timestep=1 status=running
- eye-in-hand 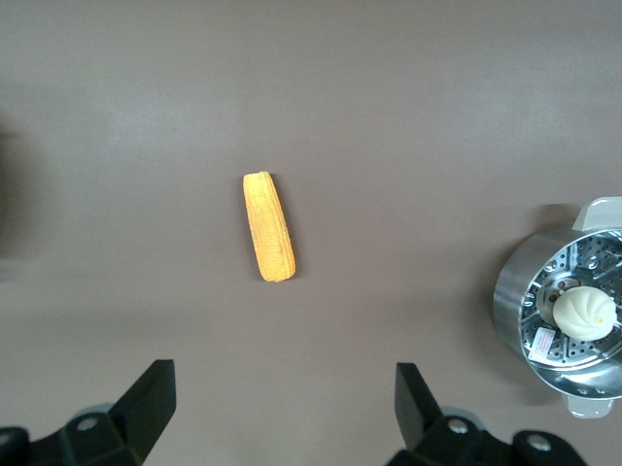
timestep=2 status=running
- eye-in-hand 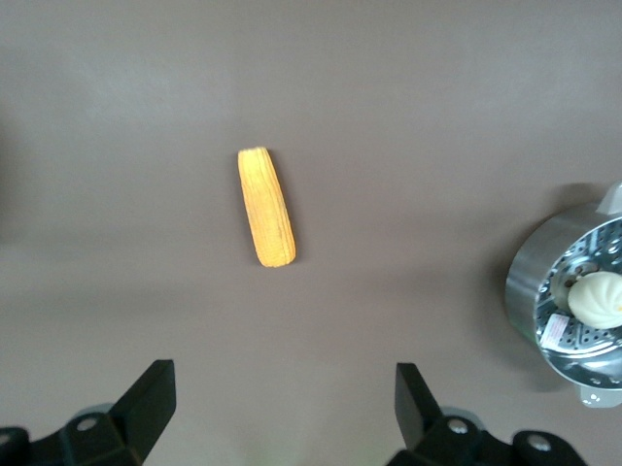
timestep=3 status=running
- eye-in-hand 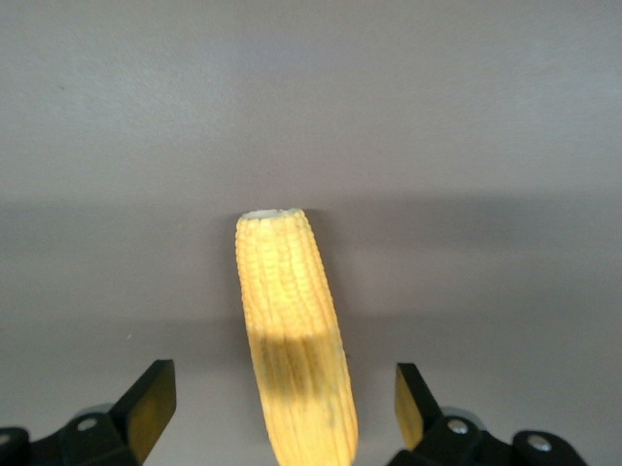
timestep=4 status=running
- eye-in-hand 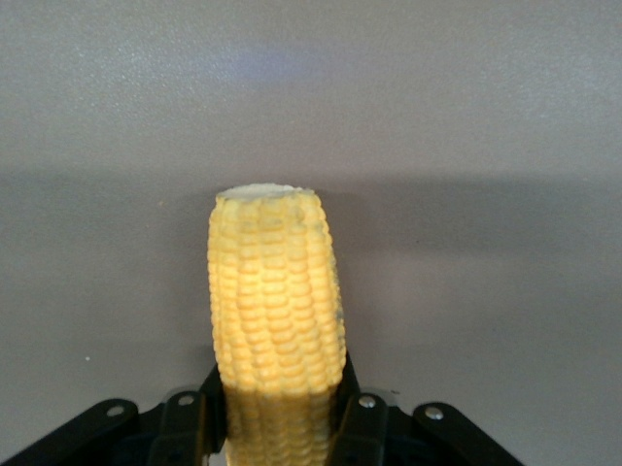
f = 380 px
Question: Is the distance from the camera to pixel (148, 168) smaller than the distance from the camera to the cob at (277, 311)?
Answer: No

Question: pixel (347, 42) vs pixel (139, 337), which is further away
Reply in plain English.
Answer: Of the two, pixel (347, 42) and pixel (139, 337), the farther is pixel (139, 337).

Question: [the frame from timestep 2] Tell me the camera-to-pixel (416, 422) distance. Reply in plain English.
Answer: The camera is separated from pixel (416, 422) by 4.7 inches.

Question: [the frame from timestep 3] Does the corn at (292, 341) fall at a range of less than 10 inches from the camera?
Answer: Yes

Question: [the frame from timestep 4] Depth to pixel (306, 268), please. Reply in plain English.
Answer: From where the picture was taken, pixel (306, 268) is about 4.7 inches away.

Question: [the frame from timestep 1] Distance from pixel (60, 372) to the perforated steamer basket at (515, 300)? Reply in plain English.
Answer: The distance of the perforated steamer basket at (515, 300) from pixel (60, 372) is about 27.1 inches.

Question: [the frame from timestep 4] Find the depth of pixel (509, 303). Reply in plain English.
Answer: Pixel (509, 303) is at a depth of 6.1 inches.

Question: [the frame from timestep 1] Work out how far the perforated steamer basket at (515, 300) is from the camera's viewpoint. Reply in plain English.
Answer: The camera sees the perforated steamer basket at (515, 300) at a depth of 20.0 inches.

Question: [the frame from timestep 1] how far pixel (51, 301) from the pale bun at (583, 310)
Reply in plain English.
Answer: In the real scene, pixel (51, 301) and the pale bun at (583, 310) are separated by 30.8 inches, point to point.

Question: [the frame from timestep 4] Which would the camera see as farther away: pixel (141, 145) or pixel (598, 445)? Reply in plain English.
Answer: When pixel (141, 145) and pixel (598, 445) are compared by camera distance, the farther is pixel (598, 445).

